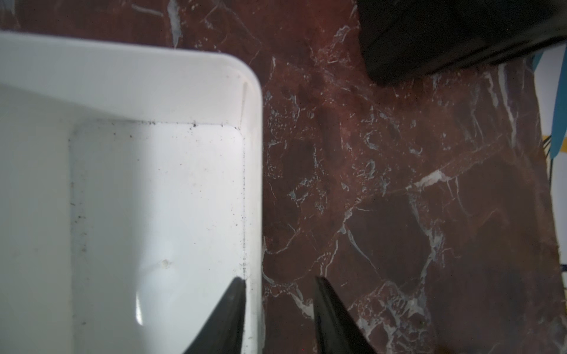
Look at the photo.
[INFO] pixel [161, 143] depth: 0.151 m
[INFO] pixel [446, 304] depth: 0.207 m
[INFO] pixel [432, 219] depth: 0.202 m
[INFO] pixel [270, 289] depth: 0.171 m
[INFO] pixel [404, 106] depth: 0.193 m
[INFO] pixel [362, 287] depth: 0.188 m
